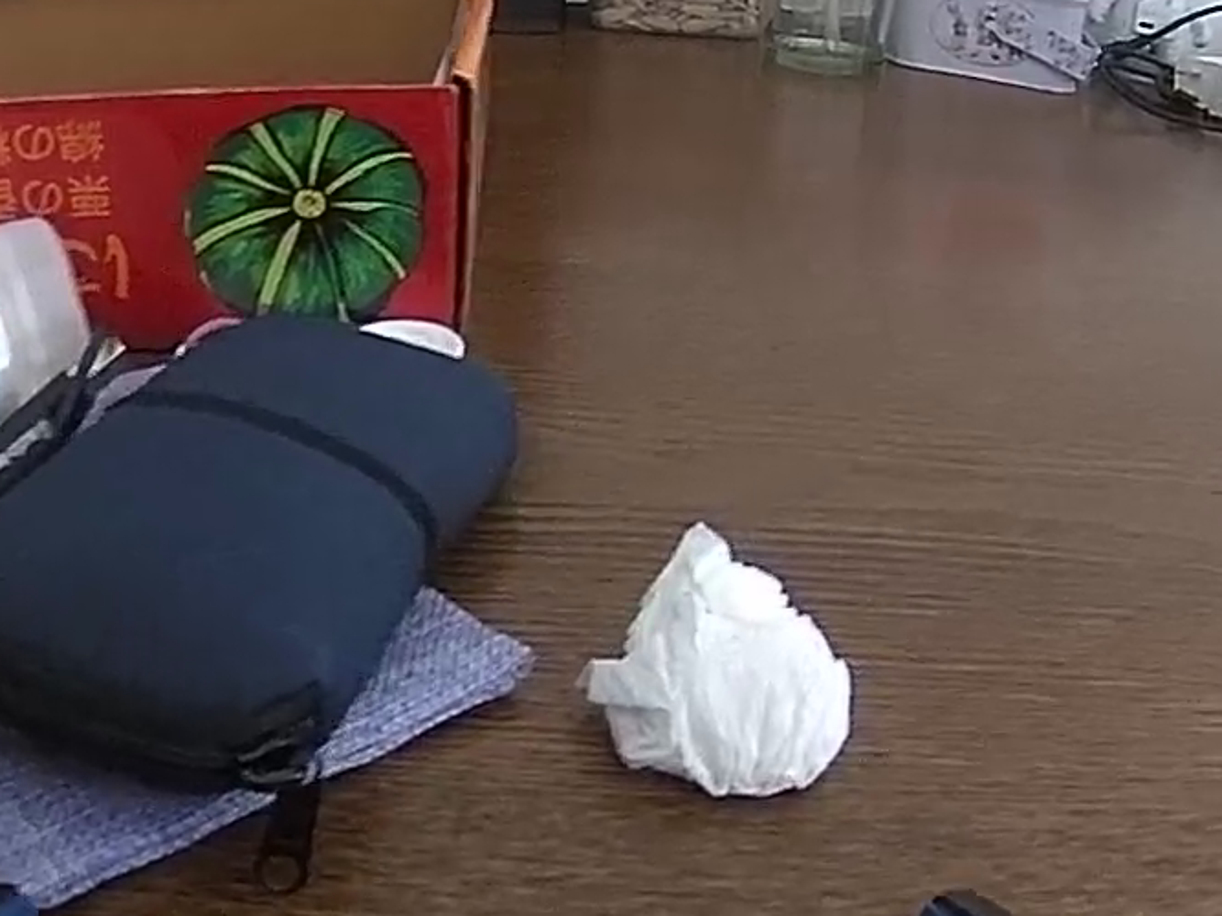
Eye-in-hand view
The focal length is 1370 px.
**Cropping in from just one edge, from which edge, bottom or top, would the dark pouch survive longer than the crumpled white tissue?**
bottom

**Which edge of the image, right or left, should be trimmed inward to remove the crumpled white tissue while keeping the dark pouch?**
right

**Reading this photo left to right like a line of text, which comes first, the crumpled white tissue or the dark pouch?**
the dark pouch

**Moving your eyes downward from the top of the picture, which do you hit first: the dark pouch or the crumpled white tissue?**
the dark pouch

